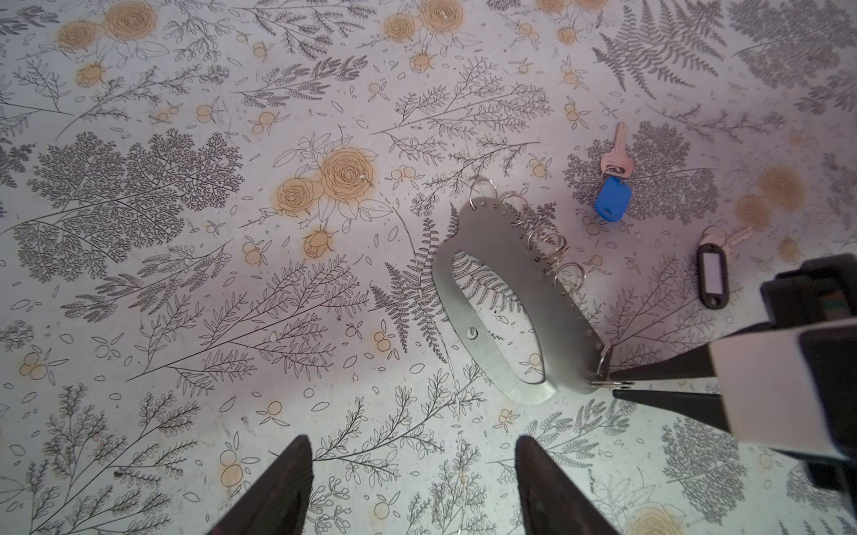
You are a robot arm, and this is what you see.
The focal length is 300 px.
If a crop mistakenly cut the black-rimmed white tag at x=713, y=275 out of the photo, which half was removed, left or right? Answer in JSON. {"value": "right"}
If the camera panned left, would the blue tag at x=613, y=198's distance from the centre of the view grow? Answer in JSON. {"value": "yes"}
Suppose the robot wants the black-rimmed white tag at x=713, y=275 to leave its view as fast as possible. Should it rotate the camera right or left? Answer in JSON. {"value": "left"}
